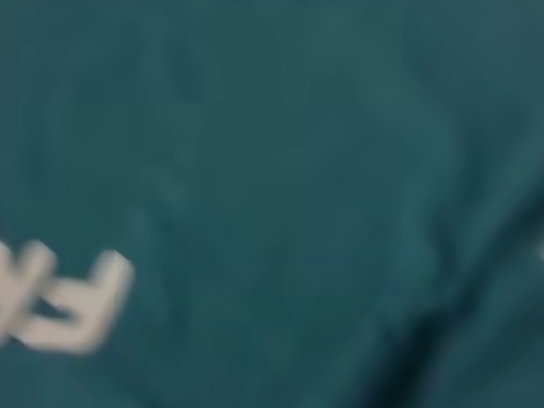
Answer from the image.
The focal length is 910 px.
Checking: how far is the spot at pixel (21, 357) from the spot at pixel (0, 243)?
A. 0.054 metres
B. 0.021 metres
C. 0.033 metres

A.

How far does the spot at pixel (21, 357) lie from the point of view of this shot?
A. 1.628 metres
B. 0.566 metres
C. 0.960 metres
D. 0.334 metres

D.

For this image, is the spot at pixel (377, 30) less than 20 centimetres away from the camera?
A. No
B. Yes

A.

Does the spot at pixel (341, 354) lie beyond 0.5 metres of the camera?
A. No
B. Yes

A.

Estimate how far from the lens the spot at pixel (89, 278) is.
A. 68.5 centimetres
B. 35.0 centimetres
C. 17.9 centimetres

B.

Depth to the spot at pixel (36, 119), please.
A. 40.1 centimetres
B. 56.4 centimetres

A.

